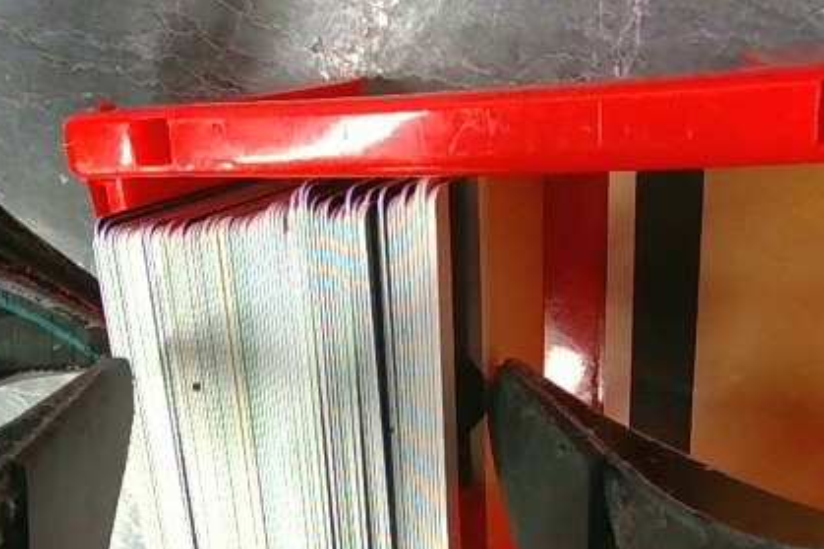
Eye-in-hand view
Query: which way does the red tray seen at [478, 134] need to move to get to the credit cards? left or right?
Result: left
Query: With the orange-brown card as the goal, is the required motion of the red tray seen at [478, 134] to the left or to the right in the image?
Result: right
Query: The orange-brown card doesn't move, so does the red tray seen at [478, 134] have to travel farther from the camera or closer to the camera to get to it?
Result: farther
